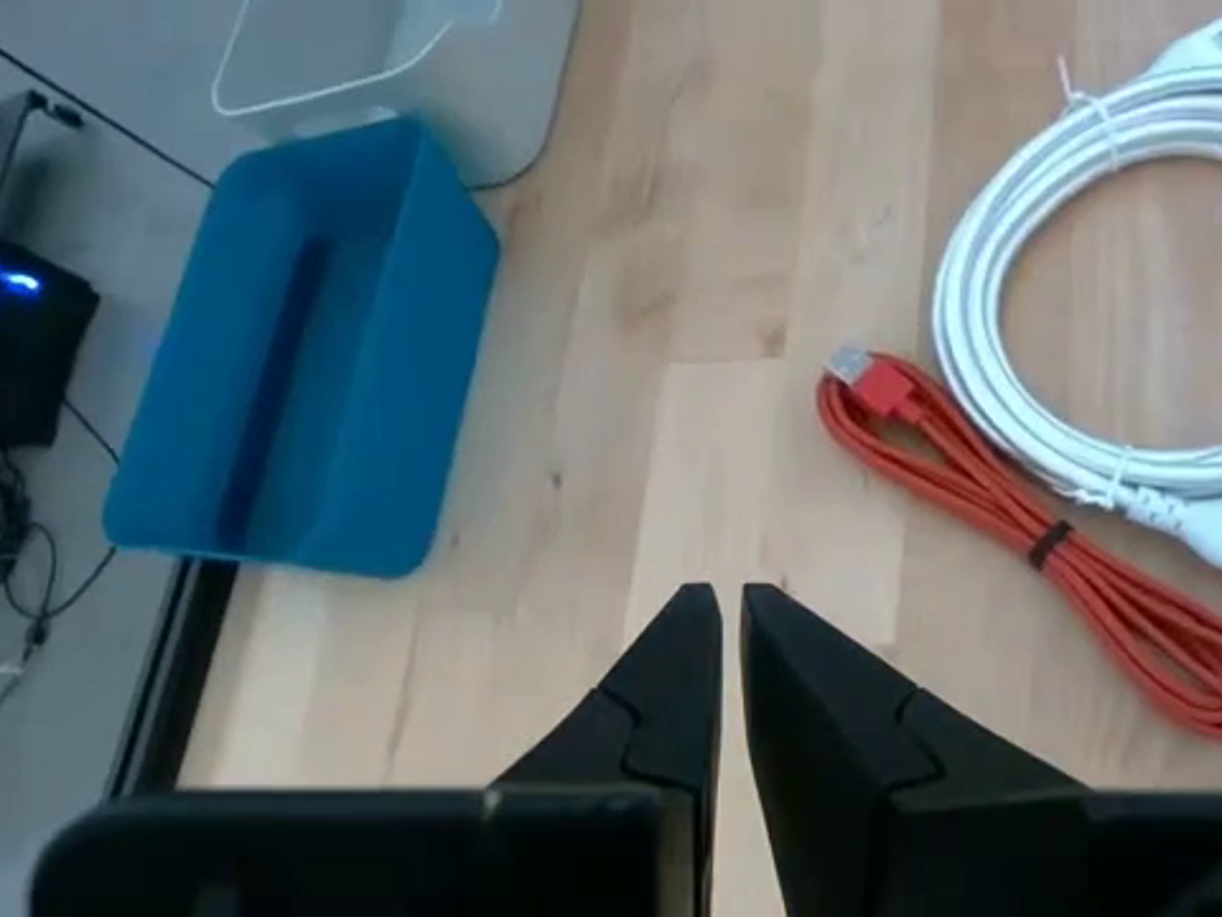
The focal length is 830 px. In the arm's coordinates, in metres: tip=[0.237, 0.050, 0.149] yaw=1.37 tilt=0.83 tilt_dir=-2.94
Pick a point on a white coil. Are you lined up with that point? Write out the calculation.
White coil: pixel (1213, 281)
Where the gripper would land, going straight down: (894, 722)
Offset right in the image ≈ 0.109 m
Offset up in the image ≈ 0.123 m
Image right, in the arm's axes = (cos(yaw), sin(yaw)) = (cos(1.37), sin(1.37)) = (0.199, 0.980)
Image up, in the arm's axes = (-sin(yaw), cos(yaw)) = (-0.980, 0.199)
Move = offset right × image right + offset up × image up = 0.109 × (0.199, 0.980) + 0.123 × (-0.980, 0.199) = (-0.099, 0.131) m
Goal = tip + move = (0.237, 0.050) + (-0.099, 0.131) = (0.138, 0.181) m
Distance to move = √((-0.099)² + 0.131²) = 0.164 m
Lined up (within 0.02 m)? 0.164 ≥ 0.02, so no
